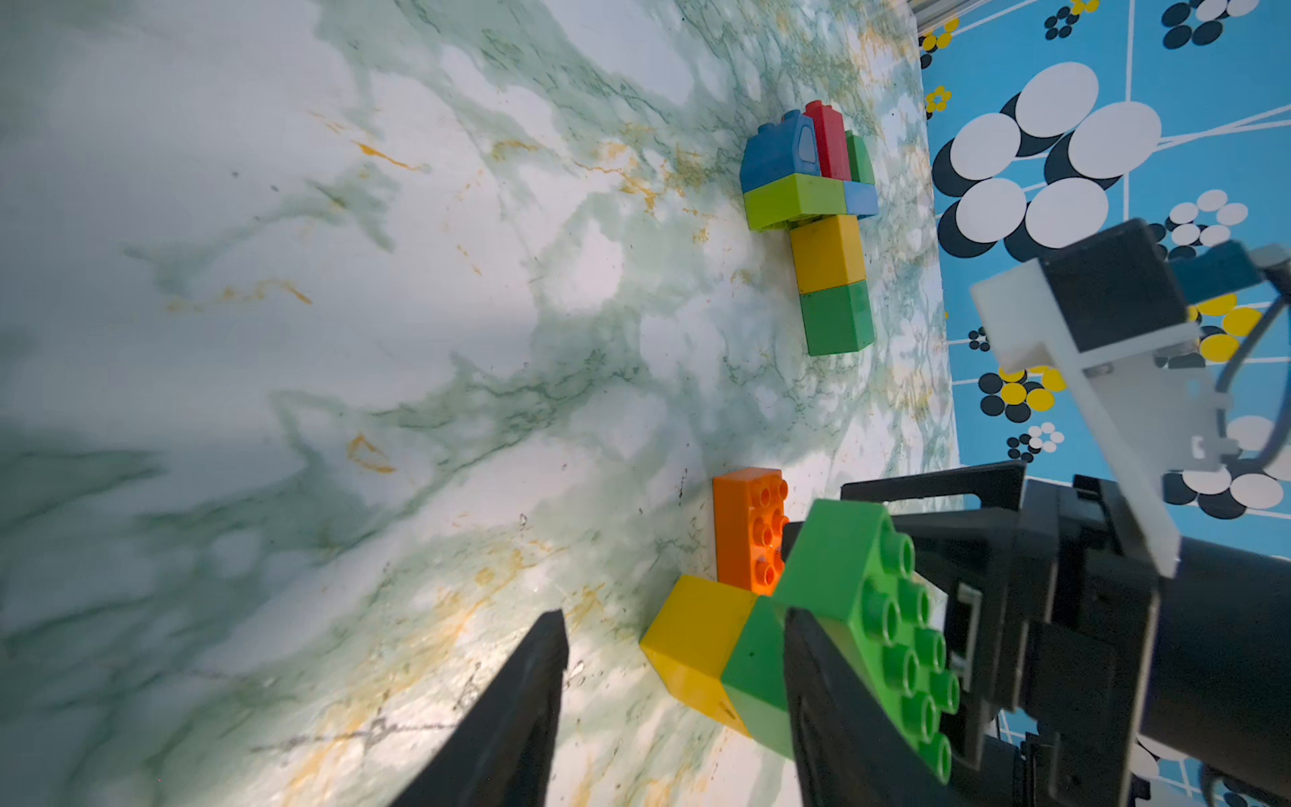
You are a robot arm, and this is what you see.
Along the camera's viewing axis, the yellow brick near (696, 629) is 6.5 inches out.
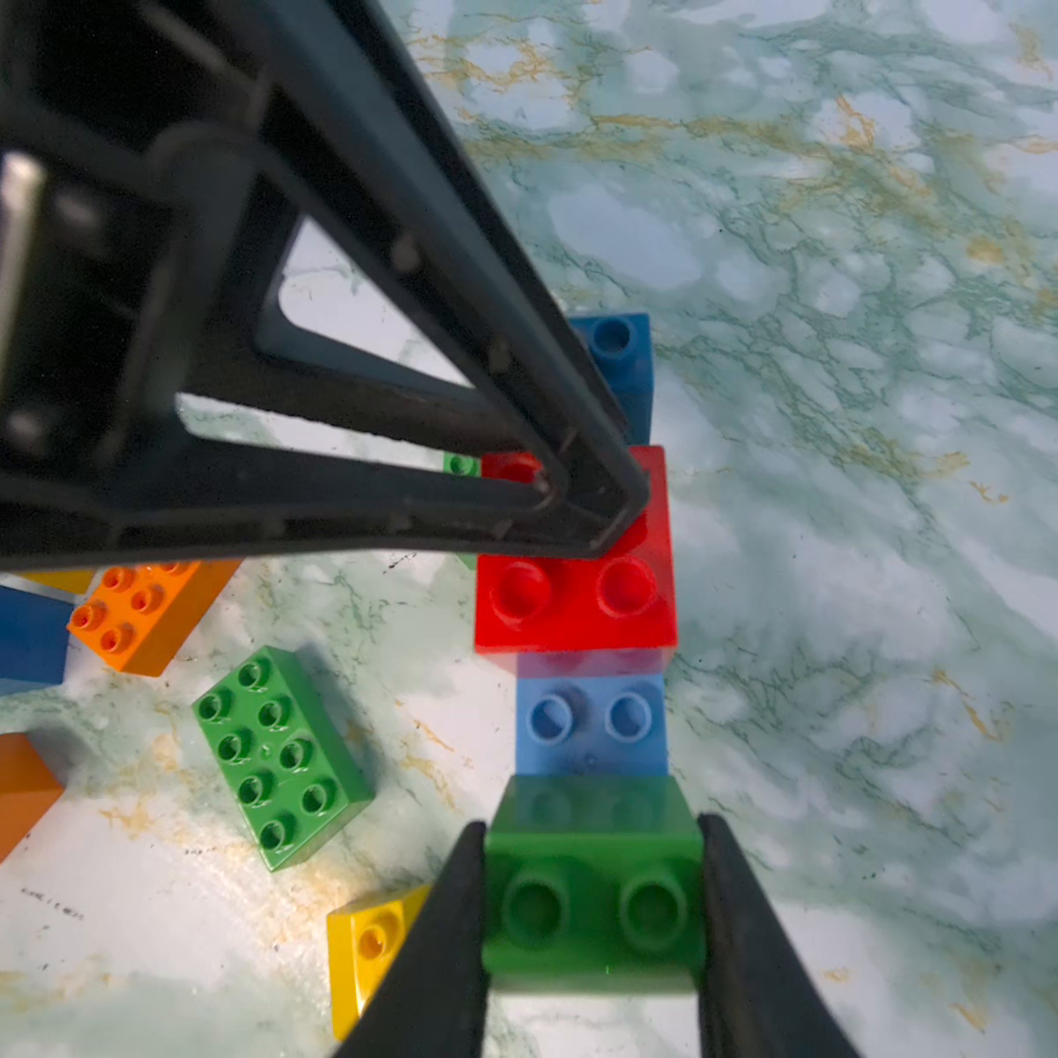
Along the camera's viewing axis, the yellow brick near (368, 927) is 6.6 inches out.
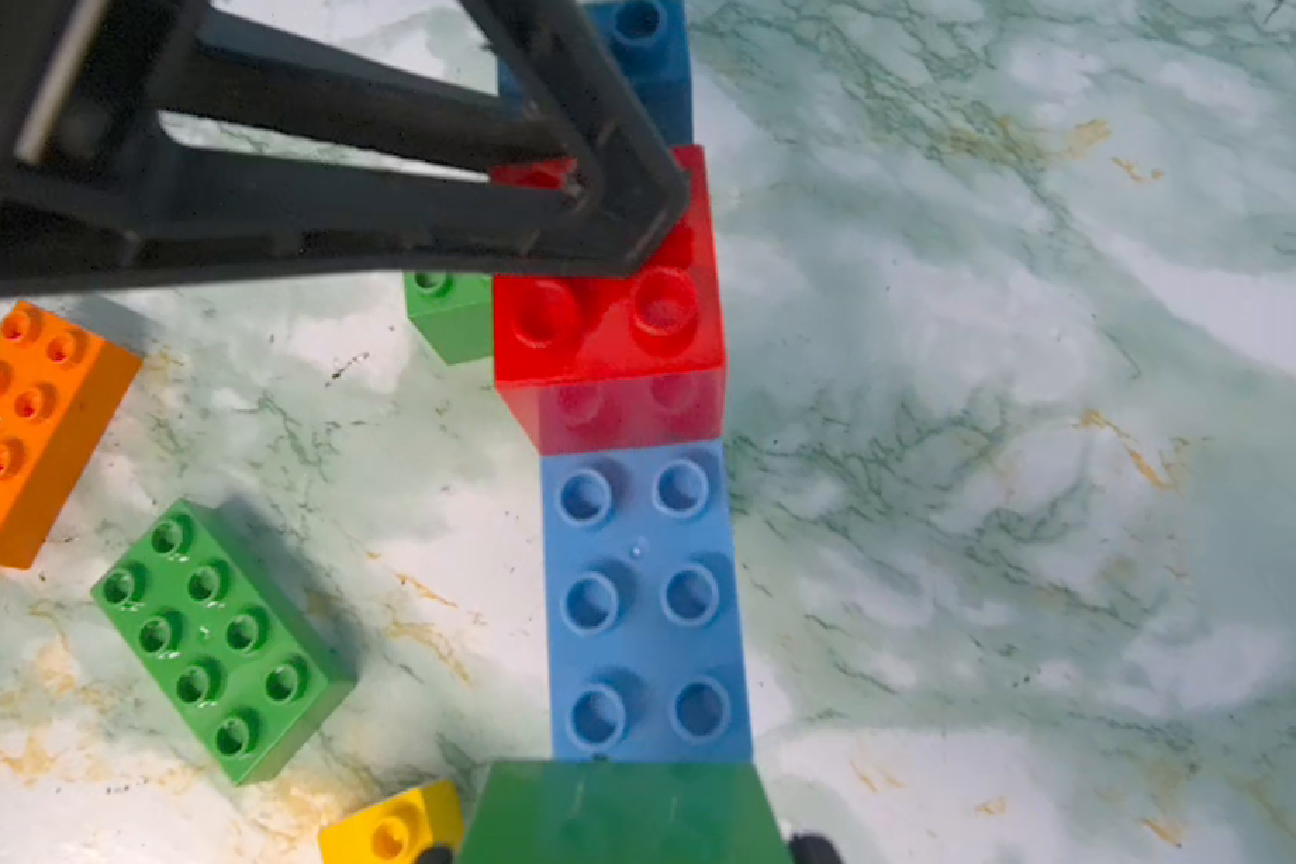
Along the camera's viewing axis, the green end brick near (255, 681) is 9.0 inches out.
